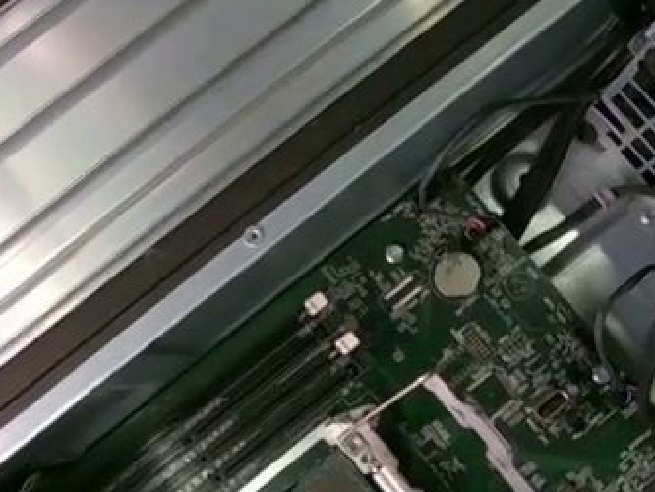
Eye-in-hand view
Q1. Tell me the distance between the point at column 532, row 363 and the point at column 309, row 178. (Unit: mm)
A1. 177

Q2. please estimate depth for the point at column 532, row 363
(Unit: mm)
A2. 327

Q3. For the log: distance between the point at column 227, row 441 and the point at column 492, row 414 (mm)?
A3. 112

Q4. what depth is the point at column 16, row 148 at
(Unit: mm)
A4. 380

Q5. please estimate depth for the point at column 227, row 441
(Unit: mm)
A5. 326

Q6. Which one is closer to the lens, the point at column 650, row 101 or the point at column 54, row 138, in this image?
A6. point at column 650, row 101

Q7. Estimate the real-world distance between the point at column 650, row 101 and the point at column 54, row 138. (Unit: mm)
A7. 269

